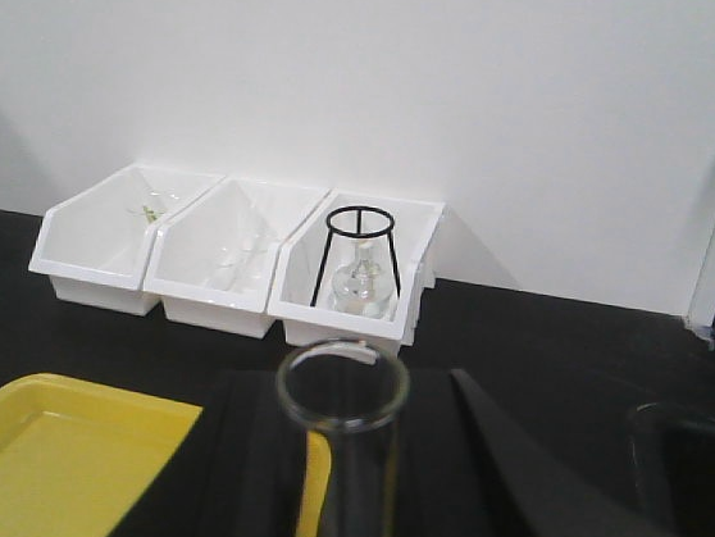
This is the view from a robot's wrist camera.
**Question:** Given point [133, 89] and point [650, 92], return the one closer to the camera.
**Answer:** Point [650, 92].

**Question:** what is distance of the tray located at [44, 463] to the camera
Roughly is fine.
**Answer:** About 571 millimetres.

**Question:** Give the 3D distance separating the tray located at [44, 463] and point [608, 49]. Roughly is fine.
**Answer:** About 698 millimetres.

